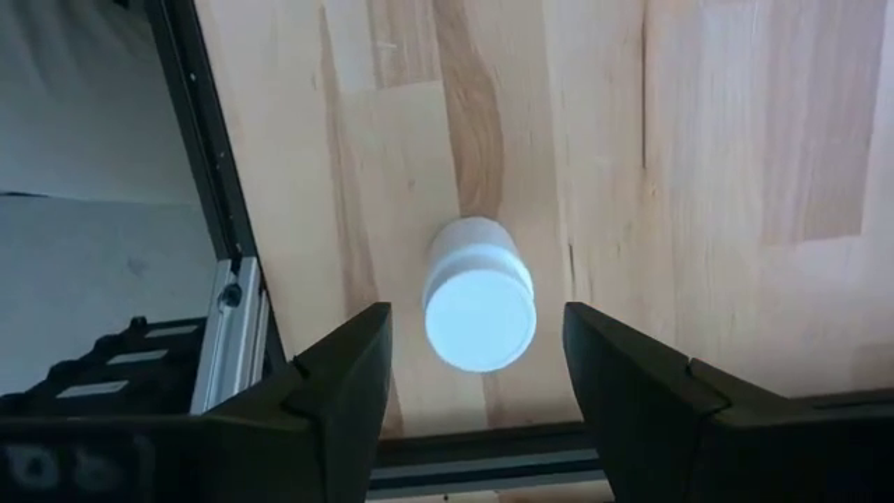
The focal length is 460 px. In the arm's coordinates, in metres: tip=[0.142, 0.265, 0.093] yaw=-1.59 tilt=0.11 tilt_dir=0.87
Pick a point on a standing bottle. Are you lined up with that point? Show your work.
Standing bottle: pixel (472, 241)
Where the gripper would land: (487, 283)
Error right in the picture ~ -0.005 m
Error up in the picture ~ 0.004 m
Picture right, in the arm's axes = (cos(yaw), sin(yaw)) = (cos(-1.59), sin(-1.59)) = (-0.019, -1.000)
Picture up, in the arm's axes = (-sin(yaw), cos(yaw)) = (1.000, -0.019)
Move = error right * picture right + error up * picture up = -0.005 * (-0.019, -1.000) + 0.004 * (1.000, -0.019) = (0.004, 0.005) m
Target = tip + move = (0.142, 0.265) + (0.004, 0.005) = (0.146, 0.270) m
Length of the move = sqrt(0.004**2 + 0.005**2) = 0.006 m
Lined up (within 0.02 m)? 0.006 < 0.02, so yes
